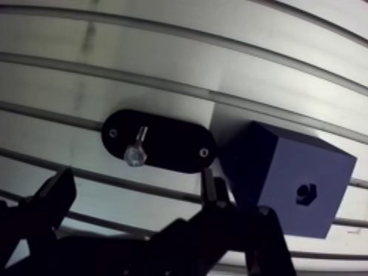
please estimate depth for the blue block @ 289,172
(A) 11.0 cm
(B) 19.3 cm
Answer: B
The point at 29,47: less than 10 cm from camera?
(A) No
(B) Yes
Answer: A
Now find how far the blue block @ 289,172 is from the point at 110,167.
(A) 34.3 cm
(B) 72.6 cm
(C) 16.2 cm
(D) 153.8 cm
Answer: C
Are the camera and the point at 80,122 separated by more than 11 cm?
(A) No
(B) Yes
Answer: B
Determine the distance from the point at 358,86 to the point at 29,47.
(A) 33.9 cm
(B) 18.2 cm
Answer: A
